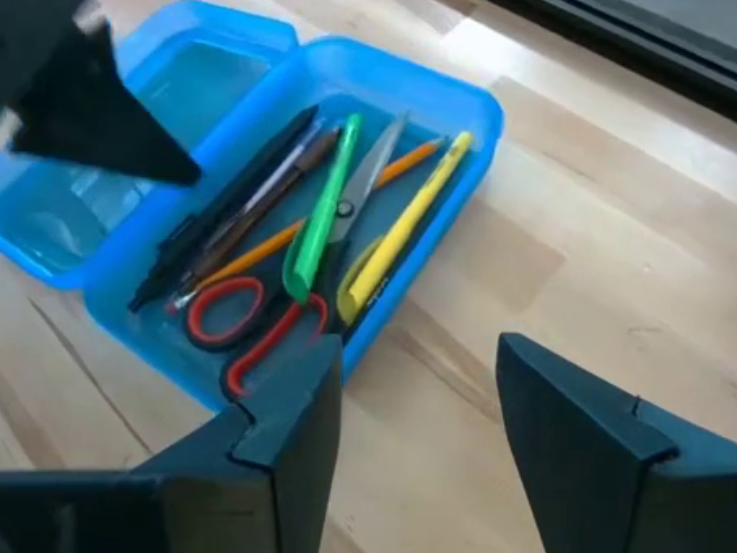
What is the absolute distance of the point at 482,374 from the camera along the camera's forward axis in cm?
25.9

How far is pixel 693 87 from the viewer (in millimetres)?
314

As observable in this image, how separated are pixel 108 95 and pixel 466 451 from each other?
21.3 cm

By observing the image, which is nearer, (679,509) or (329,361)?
(679,509)

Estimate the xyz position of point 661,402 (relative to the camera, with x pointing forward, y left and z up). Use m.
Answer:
(0.243, -0.137, -0.059)

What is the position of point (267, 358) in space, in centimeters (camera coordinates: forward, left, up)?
(27.2, 5.1, -4.2)

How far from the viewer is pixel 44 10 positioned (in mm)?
156

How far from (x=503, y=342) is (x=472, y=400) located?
0.520ft

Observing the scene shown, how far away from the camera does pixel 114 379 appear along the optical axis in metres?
0.28

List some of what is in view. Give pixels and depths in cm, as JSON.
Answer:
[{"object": "supply box", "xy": [401, 72], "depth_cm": 31.9}, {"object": "green pen", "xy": [319, 210], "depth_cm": 28.8}, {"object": "yellow pen", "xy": [409, 218], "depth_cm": 28.8}]

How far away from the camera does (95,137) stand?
0.687 feet

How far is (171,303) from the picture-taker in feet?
0.94

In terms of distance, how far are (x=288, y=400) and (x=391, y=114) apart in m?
0.29

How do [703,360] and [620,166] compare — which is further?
[620,166]

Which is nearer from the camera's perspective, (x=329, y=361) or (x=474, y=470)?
(x=329, y=361)

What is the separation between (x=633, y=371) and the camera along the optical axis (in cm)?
25.0

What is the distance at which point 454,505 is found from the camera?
0.23 metres
